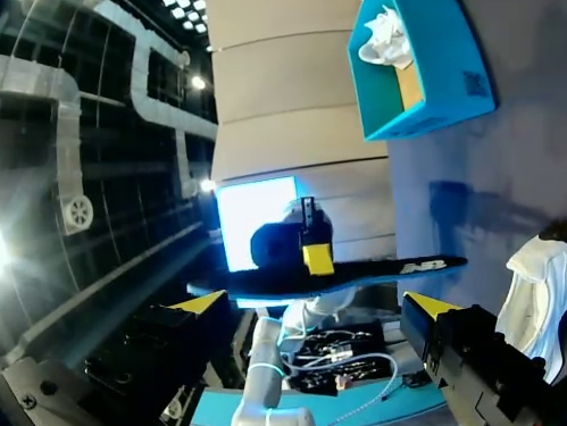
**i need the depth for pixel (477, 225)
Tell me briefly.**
That's 0.34 m.

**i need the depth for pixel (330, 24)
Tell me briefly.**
That's 1.78 m.

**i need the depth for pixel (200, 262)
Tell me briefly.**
That's 5.27 m.

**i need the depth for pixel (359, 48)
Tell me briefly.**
That's 0.54 m.

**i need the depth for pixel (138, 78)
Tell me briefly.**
That's 3.43 m.

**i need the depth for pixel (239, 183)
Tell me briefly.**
That's 1.92 m.

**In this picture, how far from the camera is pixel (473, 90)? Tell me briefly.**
It's roughly 0.23 m from the lens.

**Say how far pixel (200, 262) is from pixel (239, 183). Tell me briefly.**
The distance is about 3.96 m.

